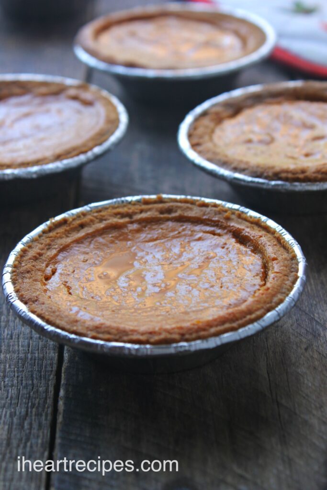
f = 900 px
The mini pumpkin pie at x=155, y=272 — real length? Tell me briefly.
Looks like 120mm.

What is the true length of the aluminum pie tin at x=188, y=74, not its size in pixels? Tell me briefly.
I'd put the aluminum pie tin at x=188, y=74 at 115mm.

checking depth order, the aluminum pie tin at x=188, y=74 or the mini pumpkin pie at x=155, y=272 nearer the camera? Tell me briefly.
It's the mini pumpkin pie.

